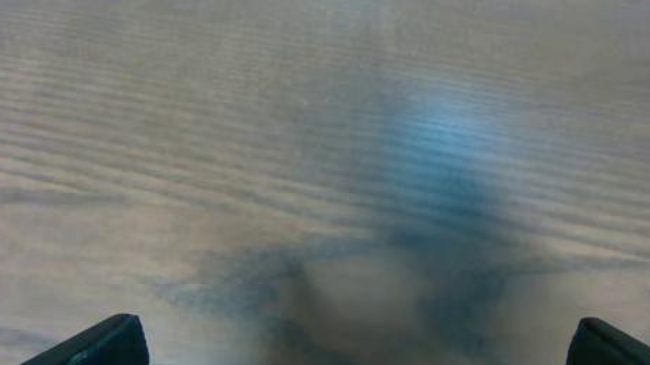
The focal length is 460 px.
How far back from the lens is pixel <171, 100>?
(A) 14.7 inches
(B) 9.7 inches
B
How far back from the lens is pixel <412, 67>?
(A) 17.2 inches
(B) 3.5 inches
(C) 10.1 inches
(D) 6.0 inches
C
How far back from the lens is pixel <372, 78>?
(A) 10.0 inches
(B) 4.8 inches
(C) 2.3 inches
A
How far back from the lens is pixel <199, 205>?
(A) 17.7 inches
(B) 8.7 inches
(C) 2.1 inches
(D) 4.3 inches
B
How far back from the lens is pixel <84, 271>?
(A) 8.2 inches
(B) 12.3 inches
A
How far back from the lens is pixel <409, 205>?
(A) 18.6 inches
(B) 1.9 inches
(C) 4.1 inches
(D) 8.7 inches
D
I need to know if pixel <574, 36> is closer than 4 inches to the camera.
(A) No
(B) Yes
A
